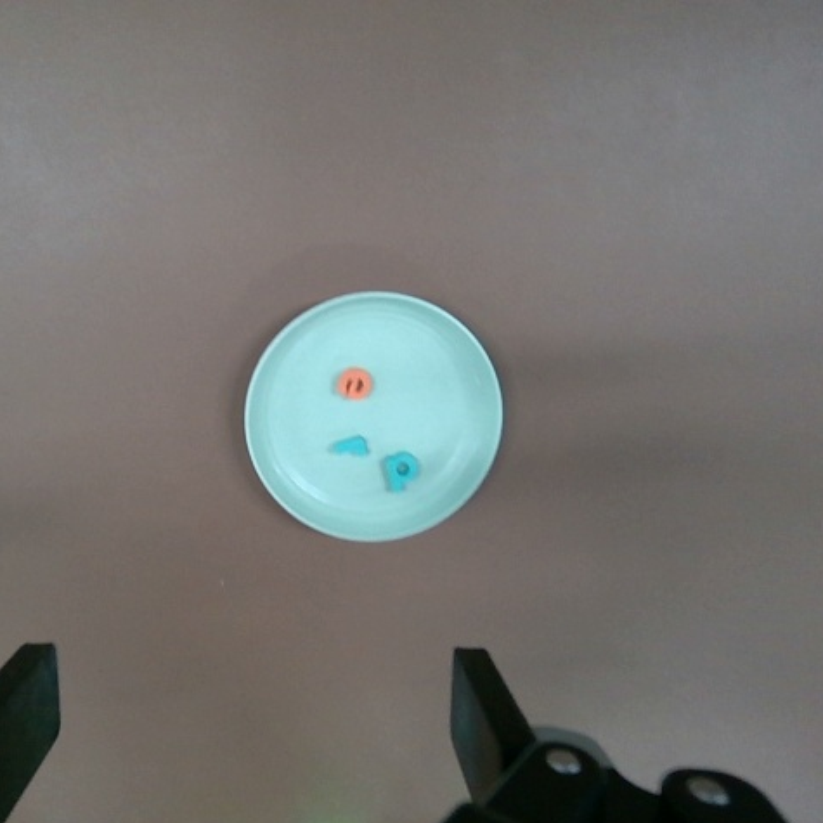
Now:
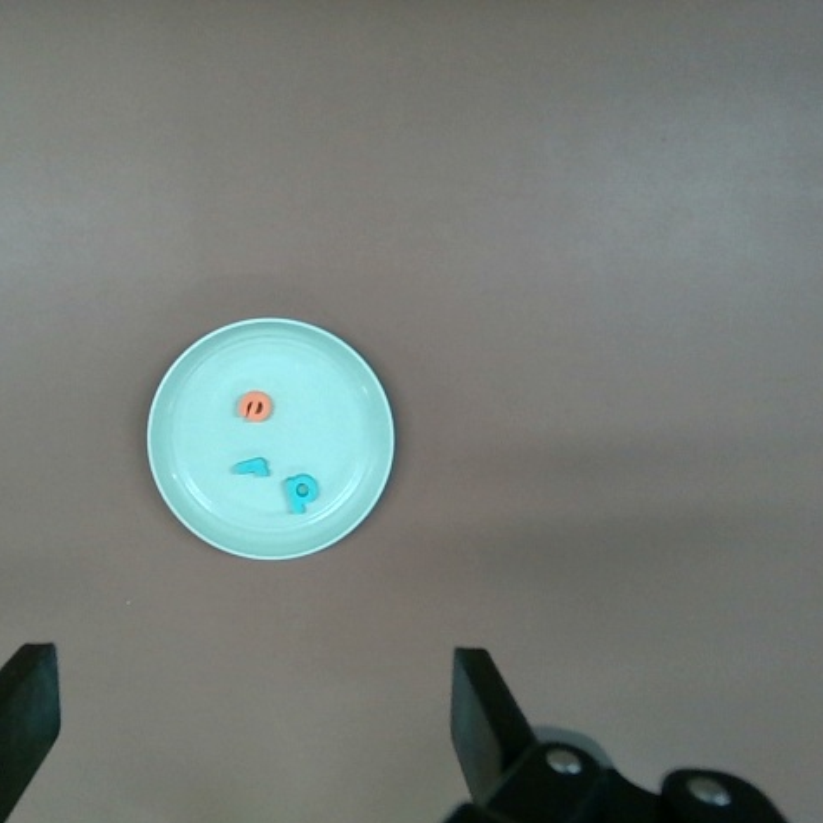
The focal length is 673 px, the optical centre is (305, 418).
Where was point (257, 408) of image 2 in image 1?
[357, 385]
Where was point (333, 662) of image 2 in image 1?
[430, 637]
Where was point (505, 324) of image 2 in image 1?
[620, 292]
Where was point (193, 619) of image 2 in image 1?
[288, 598]
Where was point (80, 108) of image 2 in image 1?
[163, 62]
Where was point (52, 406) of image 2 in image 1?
[141, 387]
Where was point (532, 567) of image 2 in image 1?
[636, 541]
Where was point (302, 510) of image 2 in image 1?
[402, 489]
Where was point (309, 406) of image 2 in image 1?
[411, 382]
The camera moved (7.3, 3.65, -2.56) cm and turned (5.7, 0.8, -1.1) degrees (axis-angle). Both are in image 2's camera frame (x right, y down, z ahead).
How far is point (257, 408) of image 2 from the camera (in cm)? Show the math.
Same point in image 1: (357, 385)
Lens distortion: small
Corrected for the turn = (357, 385) rotated by (-5.7, -0.8, 1.1) degrees = (348, 453)
Disparity in x = 348 − 257 = 91 px
Pixels from centre = 348 − 305 = 43 px
Depth = (focal length × move right − pixels from centre × move ahead) ÷ disparity = (673 × 7.3 − 43 × (-2.56)) ÷ 91 = (4912.9 − (-110.08)) ÷ 91 = 5022.98 ÷ 91 = 55.2 cm
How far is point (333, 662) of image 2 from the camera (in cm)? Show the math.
Same point in image 1: (430, 637)
Lens distortion: small
Corrected for the turn = (430, 637) rotated by (-5.7, -0.8, 1.1) degrees = (420, 716)
Disparity in x = 420 − 333 = 87 px
Pixels from centre = 420 − 305 = 115 px
Depth = (focal length × move right − pixels from centre × move ahead) ÷ disparity = (673 × 7.3 − 115 × (-2.56)) ÷ 87 = (4912.9 − (-294.4)) ÷ 87 = 5207.3 ÷ 87 = 59.9 cm
